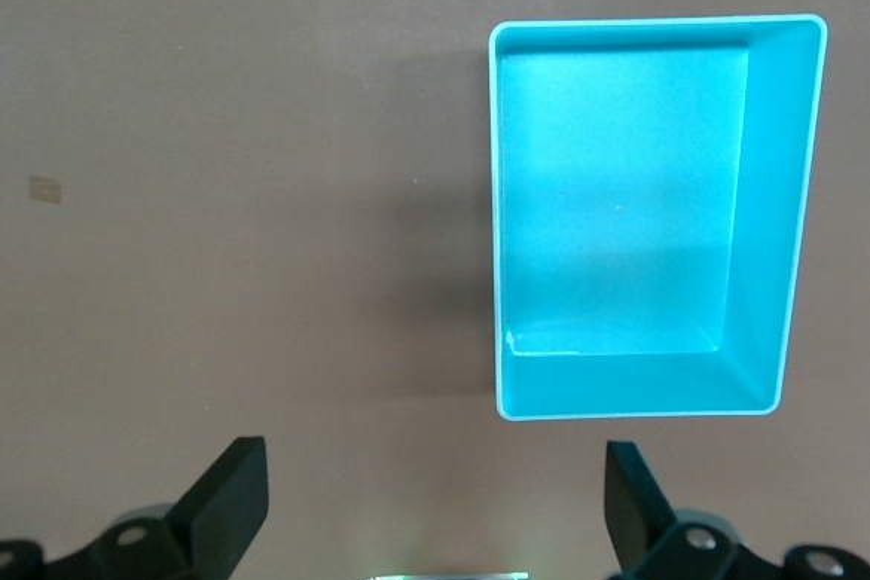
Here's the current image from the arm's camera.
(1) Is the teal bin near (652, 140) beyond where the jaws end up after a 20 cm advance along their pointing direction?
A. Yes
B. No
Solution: A
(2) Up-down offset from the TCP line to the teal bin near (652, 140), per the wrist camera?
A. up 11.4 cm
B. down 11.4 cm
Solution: A
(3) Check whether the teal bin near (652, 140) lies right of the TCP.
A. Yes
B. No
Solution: A
